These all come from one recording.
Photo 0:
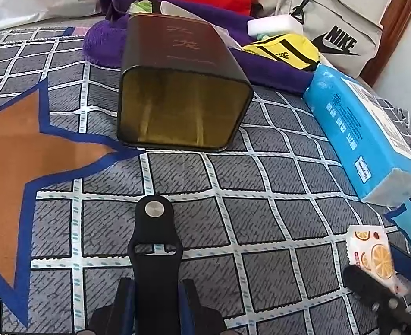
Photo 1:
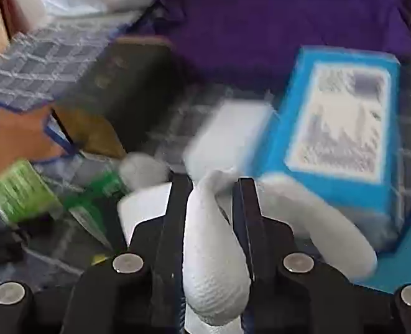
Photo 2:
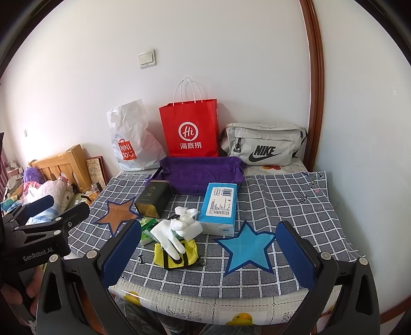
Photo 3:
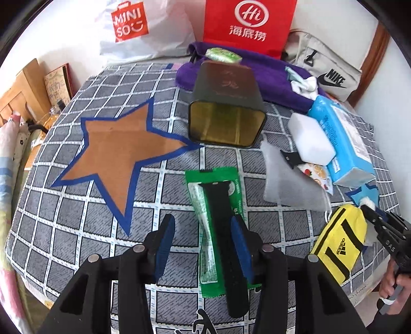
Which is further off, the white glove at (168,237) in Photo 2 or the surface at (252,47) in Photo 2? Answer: the surface at (252,47) in Photo 2
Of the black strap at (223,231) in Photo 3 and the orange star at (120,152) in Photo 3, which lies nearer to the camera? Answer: the black strap
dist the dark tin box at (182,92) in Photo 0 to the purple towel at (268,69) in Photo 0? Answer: about 167 mm
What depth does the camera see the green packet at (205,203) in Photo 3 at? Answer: about 143 mm
